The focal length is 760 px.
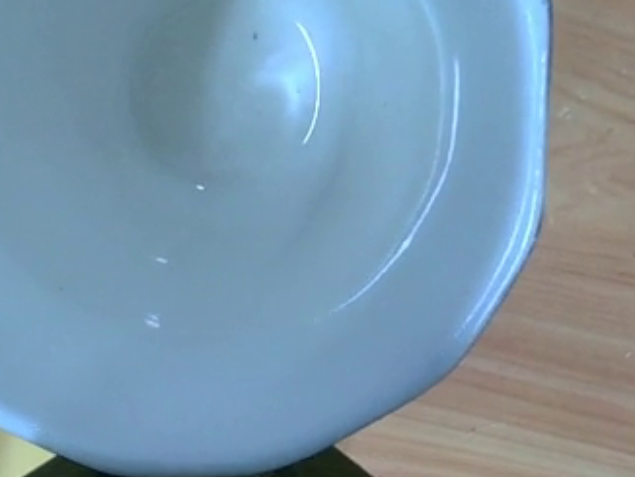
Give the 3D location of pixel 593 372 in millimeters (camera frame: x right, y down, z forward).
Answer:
(75, 37, 212)

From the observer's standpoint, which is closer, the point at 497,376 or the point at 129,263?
the point at 129,263

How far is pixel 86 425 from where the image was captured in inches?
3.37

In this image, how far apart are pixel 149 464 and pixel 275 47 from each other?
0.204 ft

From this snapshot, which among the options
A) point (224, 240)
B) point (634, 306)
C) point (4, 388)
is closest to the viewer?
point (4, 388)

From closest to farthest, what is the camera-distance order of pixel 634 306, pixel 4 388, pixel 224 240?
pixel 4 388
pixel 224 240
pixel 634 306

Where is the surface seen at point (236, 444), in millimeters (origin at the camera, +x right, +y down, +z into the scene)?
(-10, 24, 87)

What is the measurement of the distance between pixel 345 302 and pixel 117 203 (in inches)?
1.44

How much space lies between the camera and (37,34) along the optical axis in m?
0.100

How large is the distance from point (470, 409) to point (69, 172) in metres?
0.145

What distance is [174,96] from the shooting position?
11.4 cm

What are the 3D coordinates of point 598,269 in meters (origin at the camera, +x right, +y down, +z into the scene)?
(0.073, 0.009, 0.206)

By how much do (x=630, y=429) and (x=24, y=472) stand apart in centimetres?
17.4

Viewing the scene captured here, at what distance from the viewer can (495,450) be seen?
0.711 ft

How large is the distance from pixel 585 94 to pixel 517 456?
0.100 metres

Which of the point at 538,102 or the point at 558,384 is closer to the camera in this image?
the point at 538,102

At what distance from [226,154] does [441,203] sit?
0.036 meters

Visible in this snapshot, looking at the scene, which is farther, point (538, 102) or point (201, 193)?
point (201, 193)

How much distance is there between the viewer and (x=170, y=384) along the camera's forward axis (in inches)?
3.57

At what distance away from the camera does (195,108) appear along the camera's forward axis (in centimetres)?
11.4

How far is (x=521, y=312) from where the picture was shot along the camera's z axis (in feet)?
0.681

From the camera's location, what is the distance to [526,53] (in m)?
0.089

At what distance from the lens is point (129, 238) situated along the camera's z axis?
105mm
